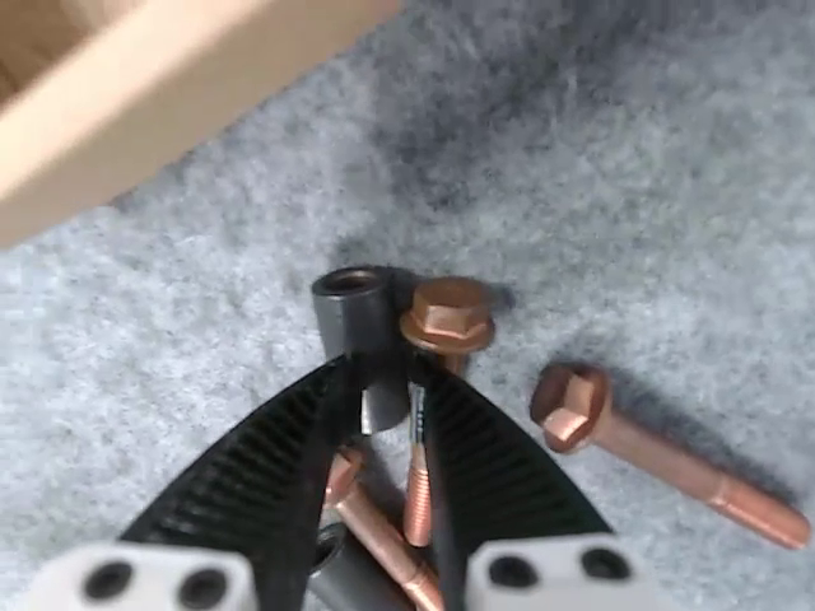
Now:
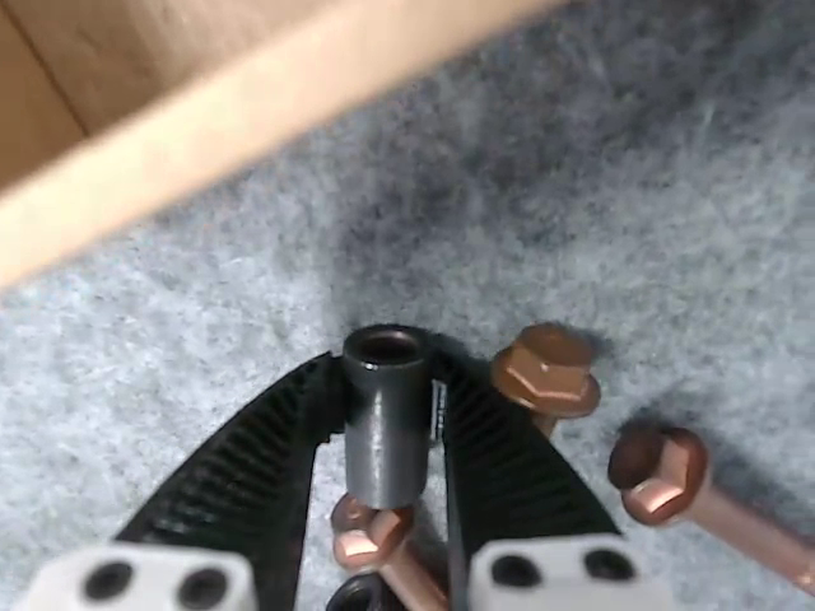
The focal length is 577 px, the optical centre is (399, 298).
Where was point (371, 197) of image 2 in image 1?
[295, 175]
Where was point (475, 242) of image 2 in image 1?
[390, 209]
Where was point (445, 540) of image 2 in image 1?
[401, 489]
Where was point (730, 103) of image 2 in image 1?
[590, 70]
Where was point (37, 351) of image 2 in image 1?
[26, 333]
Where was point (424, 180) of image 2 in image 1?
[338, 156]
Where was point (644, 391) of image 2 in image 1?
[557, 336]
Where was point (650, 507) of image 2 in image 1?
[562, 436]
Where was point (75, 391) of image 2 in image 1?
[64, 368]
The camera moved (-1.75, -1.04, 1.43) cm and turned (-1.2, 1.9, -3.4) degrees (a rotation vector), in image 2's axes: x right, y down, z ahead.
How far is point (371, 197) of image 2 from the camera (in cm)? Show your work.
In image 1: (295, 175)
Lens distortion: small
Corrected for the turn = (295, 175) rotated by (1.2, -1.9, 3.4) degrees = (283, 155)
Shift in x = 283 - 371 = -88 px
Pixels from centre = 283 - 399 = -116 px
Depth = (focal length · move right - pixels from centre · move ahead) / shift = (577 · (-1.75) - (-116) · 1.43) / (-88) = (-1009.75 - (-165.88)) / (-88) = -843.87 / (-88) = 9.6 cm
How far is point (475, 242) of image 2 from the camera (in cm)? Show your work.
In image 1: (390, 209)
Lens distortion: small
Corrected for the turn = (390, 209) rotated by (1.2, -1.9, 3.4) degrees = (376, 196)
Shift in x = 376 - 475 = -99 px
Pixels from centre = 376 - 399 = -23 px
Depth = (focal length · move right - pixels from centre · move ahead) / shift = (577 · (-1.75) - (-23) · 1.43) / (-99) = (-1009.75 - (-32.89)) / (-99) = -976.86 / (-99) = 9.9 cm
